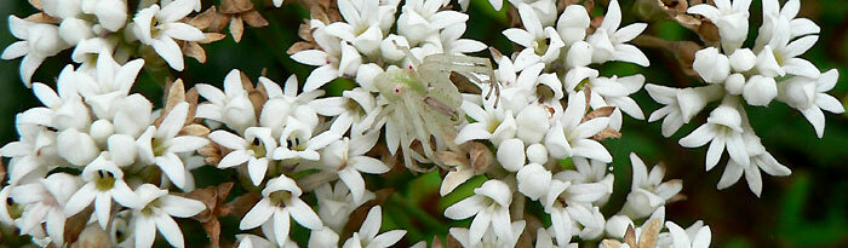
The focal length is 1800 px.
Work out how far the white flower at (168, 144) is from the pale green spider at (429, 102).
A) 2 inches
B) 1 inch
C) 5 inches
B)
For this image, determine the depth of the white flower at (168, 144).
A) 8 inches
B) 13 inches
A)
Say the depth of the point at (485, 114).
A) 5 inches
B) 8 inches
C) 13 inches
B)
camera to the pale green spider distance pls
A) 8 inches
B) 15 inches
A)
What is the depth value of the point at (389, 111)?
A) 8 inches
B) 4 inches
A)
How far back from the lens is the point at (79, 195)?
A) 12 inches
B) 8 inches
B)
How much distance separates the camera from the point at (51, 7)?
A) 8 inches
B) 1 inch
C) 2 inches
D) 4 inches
A)
